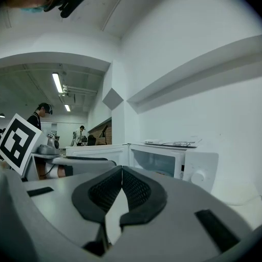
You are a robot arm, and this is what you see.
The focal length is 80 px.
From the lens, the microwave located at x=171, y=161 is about 21 inches away.
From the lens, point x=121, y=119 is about 36 inches away.
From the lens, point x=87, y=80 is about 94 inches away.
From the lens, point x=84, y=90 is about 101 inches away.
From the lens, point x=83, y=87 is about 112 inches away.
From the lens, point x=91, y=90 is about 106 inches away.
